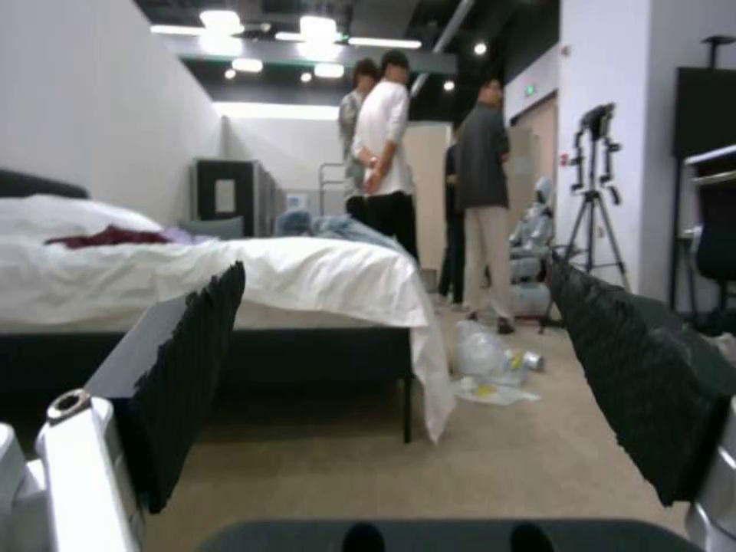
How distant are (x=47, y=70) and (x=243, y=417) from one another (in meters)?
2.06

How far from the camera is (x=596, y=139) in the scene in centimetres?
251.9

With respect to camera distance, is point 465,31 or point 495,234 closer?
point 495,234

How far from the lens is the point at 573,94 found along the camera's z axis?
4193mm

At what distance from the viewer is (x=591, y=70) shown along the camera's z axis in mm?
3920

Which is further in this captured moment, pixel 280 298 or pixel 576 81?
pixel 576 81

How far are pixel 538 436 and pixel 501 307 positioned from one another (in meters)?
1.67

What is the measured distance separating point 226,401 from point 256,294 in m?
0.59

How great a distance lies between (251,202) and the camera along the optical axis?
4.56 m

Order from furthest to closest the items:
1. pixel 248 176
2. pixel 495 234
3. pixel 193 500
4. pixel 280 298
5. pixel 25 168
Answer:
pixel 248 176, pixel 495 234, pixel 25 168, pixel 280 298, pixel 193 500

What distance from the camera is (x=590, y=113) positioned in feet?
8.40

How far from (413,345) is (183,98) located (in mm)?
4184

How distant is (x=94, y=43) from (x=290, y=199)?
2772 mm

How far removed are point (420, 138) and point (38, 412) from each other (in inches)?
198.79

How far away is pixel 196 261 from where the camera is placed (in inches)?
49.78

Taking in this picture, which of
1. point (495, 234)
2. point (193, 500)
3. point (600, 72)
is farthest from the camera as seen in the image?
point (600, 72)

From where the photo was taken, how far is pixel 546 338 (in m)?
2.75

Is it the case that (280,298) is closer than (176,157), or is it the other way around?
(280,298)

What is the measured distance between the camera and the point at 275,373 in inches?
51.38

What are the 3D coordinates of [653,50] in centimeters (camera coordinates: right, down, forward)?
(244.9, -147.3, 326.4)

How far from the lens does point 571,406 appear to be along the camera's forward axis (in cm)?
166.8

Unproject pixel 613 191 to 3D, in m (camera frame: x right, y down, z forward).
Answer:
(1.628, -0.424, 2.522)

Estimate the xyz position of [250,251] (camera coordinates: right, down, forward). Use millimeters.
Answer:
(-429, -60, 1301)
